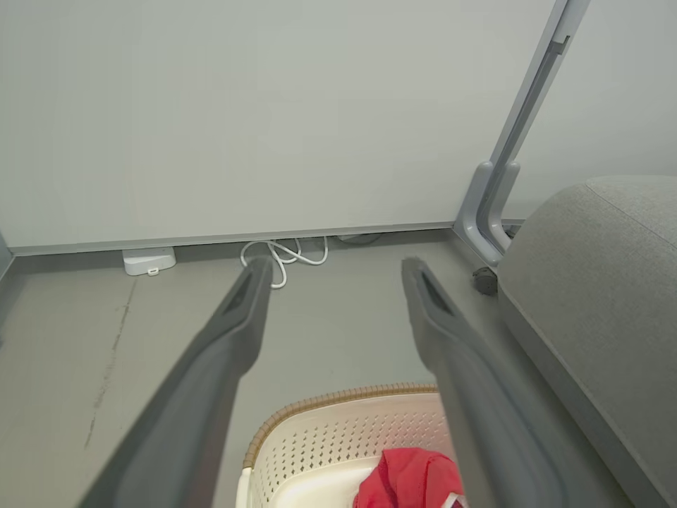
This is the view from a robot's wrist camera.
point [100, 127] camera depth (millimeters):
509
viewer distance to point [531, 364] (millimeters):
642
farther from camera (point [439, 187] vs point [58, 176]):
point [439, 187]
